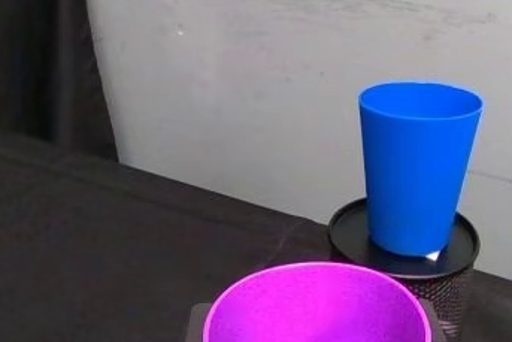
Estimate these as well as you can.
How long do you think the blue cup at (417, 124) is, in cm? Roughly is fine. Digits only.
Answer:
10
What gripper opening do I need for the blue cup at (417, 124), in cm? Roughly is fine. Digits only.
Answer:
5
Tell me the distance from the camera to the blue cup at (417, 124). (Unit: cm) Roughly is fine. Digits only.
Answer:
28
